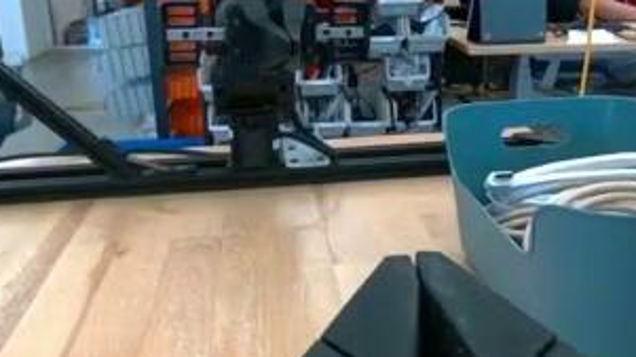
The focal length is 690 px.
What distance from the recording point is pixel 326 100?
2.93m

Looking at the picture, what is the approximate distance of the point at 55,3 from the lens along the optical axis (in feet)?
16.62

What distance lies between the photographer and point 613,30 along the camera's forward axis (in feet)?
8.71

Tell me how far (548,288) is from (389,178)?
0.41m

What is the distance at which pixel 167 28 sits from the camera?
9.396 ft

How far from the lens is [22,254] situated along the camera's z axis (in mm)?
636

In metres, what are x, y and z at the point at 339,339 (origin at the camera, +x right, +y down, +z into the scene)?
(0.002, 0.017, 0.074)

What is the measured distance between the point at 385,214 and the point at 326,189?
0.10 metres

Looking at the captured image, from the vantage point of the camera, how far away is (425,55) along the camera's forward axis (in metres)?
2.67

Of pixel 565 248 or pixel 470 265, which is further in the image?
pixel 470 265

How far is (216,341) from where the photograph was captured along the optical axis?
47.5 cm

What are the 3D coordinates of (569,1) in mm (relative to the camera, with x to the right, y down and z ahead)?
(1026, -724, 2722)

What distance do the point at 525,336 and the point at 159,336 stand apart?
0.44m

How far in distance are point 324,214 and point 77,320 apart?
264 mm

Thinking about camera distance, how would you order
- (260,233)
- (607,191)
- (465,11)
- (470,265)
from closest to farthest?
(607,191) → (470,265) → (260,233) → (465,11)

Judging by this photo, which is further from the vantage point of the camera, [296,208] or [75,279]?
[296,208]

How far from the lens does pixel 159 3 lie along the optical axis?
280.2cm

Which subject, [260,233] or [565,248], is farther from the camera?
[260,233]

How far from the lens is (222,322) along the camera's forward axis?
19.68 inches

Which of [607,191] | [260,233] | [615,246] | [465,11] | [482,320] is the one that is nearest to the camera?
[482,320]

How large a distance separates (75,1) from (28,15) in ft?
1.15

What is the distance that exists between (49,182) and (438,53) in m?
2.13

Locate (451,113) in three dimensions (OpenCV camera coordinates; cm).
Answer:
(11.5, -5.6, 58.2)
